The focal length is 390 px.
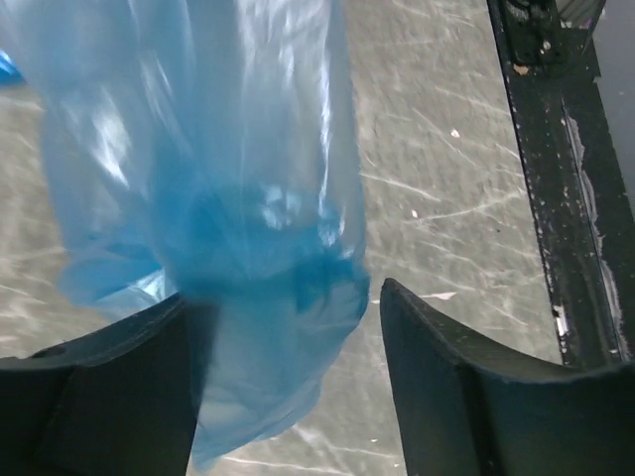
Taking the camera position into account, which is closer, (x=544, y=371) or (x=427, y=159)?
(x=544, y=371)

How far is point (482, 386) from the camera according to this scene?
0.060 metres

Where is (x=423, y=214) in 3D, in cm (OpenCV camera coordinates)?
(11.1, -2.7, 40.3)

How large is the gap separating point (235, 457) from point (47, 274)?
234mm

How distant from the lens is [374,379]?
0.364 metres

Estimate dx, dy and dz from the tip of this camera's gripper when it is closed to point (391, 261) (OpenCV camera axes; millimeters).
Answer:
(81, 3, 239)

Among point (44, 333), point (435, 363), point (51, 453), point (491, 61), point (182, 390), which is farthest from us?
point (491, 61)

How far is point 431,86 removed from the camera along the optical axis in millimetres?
435

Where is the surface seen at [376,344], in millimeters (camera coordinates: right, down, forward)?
(58, 99, 370)

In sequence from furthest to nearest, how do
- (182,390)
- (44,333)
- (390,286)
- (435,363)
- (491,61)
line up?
(491,61) → (44,333) → (390,286) → (182,390) → (435,363)

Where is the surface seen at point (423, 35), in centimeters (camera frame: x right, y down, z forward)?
(12.4, -23.8, 44.7)

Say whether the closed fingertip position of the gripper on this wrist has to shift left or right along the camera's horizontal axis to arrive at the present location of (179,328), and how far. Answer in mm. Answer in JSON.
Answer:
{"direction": "left", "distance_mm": 31}

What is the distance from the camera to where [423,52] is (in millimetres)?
442

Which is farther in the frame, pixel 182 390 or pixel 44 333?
pixel 44 333

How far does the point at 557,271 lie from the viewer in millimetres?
408

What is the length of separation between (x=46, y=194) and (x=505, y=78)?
1.652 ft

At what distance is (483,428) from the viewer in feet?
0.200

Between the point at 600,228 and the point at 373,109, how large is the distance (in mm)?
282

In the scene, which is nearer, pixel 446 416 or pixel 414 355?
pixel 446 416

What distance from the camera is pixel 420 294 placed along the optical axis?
0.386 metres

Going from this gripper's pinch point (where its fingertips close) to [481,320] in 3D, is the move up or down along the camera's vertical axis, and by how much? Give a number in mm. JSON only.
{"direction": "down", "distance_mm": 63}

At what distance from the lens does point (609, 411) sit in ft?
0.128

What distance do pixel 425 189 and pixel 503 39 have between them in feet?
0.732

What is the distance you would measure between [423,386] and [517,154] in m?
0.415

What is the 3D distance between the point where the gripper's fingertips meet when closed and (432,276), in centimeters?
27.1

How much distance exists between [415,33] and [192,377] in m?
0.459

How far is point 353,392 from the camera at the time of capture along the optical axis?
14.12 inches
